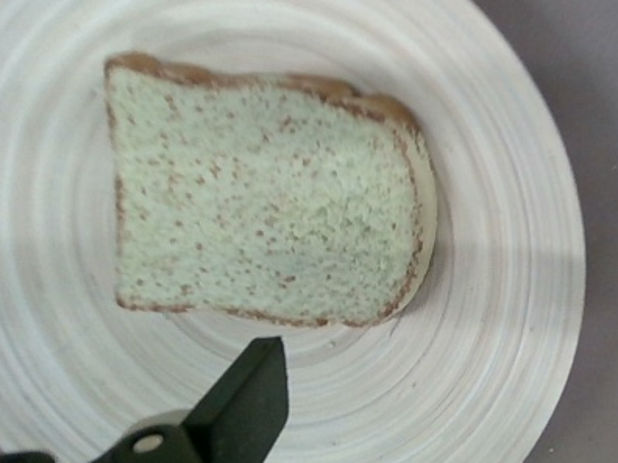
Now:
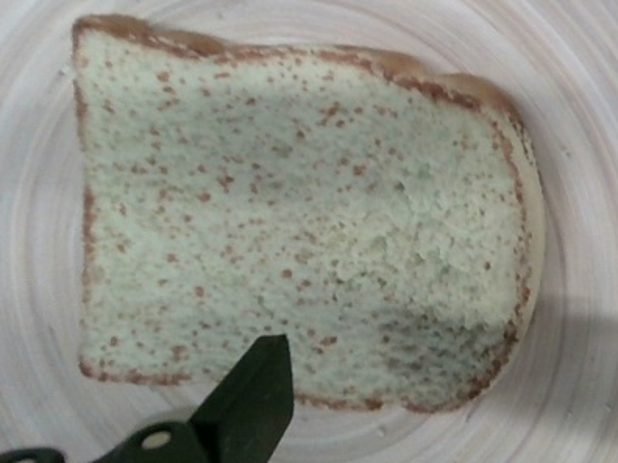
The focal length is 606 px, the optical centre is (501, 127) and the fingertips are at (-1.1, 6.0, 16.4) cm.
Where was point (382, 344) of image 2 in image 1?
[326, 280]
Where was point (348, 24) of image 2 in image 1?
[297, 57]
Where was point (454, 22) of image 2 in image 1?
[370, 58]
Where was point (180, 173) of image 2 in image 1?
[182, 165]
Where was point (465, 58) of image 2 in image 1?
[378, 81]
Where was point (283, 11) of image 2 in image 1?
[251, 48]
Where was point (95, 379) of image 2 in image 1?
[128, 309]
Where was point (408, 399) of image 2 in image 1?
[345, 317]
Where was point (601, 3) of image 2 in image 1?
[463, 50]
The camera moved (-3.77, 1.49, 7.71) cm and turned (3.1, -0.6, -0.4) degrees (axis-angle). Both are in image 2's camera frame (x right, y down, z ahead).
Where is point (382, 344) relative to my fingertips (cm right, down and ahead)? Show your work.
Same point in image 1: (326, 280)
Lens distortion: small
Without the rotation = (326, 280) rotated by (-3.1, 0.6, 0.4) degrees = (329, 314)
Parallax in x = 329 - 382 = -53 px
Pixels from centre = 329 - 501 = -172 px
Depth = (focal length * move right - pixels from centre * move ahead) / parallax = (606 * (-3.77) - (-172) * 7.71) / (-53) = (-2284.62 - (-1326.12)) / (-53) = -958.5 / (-53) = 18.1 cm
Right of the camera = (x - centre x) * depth / focal length = (382 - 501) * 18.1 / 606 = -3.6 cm
Down from the camera = (y - centre y) * depth / focal length = (344 - 127) * 18.1 / 606 = 6.5 cm
Offset = (right, down, depth) - fingertips = (-3.6, 6.5, 18.1) - (-1.1, 6.0, 16.4) = (-2.5, 0.5, 1.7) cm
Would closing now pinch that exact spot? maybe
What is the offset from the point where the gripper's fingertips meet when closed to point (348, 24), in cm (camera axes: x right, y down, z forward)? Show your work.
Same point in image 1: (297, 57)
Lens distortion: small
Without the rotation = (297, 57) rotated by (-3.1, 0.6, 0.4) degrees = (305, 89)
Parallax in y = 89 - 24 = 65 px
Pixels from centre = 89 - 127 = -38 px
Depth = (focal length * move down - pixels from centre * move ahead) / parallax = (606 * 1.49 - (-38) * 7.71) / 65 = (902.94 - (-292.98)) / 65 = 1195.92 / 65 = 18.4 cm
Right of the camera = (x - centre x) * depth / focal length = (348 - 501) * 18.4 / 606 = -4.6 cm
Down from the camera = (y - centre y) * depth / focal length = (24 - 127) * 18.4 / 606 = -3.1 cm
Offset = (right, down, depth) - fingertips = (-4.6, -3.1, 18.4) - (-1.1, 6.0, 16.4) = (-3.5, -9.1, 2.0) cm
Would closing now pinch that exact spot? no
